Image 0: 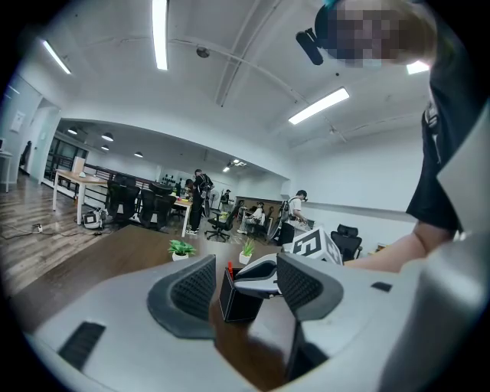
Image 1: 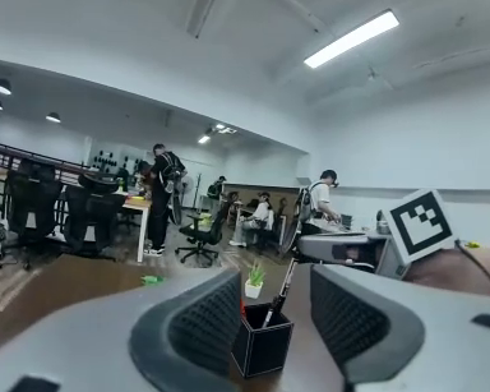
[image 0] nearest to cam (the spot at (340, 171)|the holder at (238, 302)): holder at (238, 302)
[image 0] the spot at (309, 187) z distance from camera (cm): 303
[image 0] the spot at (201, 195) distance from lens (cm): 260
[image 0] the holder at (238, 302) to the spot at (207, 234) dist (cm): 294
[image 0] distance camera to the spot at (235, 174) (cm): 516
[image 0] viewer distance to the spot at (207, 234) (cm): 286
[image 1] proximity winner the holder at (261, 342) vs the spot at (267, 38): holder at (261, 342)
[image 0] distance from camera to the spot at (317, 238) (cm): 15
